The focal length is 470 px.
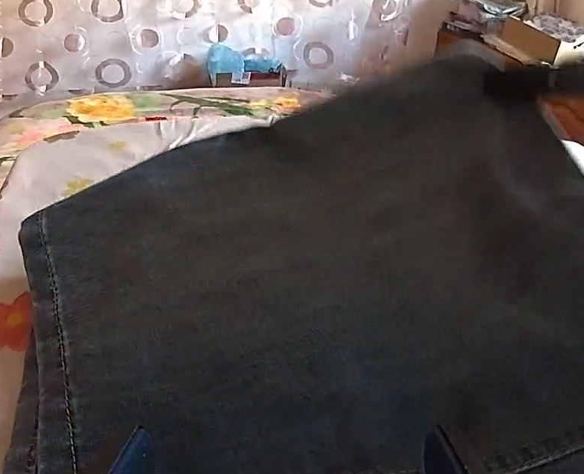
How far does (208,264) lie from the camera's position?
188 mm

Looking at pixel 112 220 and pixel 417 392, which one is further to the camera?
pixel 112 220

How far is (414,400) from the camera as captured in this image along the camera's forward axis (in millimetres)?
144

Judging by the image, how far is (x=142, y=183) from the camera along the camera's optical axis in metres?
0.224

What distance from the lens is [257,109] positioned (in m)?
1.282

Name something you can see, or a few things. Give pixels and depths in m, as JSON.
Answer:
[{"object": "pants", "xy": [346, 323], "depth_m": 0.165}]

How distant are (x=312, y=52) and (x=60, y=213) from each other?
2.052 metres

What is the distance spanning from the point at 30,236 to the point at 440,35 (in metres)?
2.348

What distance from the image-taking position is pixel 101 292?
18.0 centimetres

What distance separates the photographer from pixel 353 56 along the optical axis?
212.1cm

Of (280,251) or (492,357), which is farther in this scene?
(280,251)

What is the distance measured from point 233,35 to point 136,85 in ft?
1.563

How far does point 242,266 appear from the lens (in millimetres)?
186

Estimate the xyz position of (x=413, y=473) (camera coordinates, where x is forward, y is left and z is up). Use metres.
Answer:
(0.126, -0.038, -0.071)

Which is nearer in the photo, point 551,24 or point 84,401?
point 84,401

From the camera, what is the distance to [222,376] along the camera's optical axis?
15.0 centimetres

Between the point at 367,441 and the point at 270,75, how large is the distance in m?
1.964

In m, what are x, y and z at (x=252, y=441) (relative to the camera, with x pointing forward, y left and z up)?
(0.133, 0.012, -0.062)
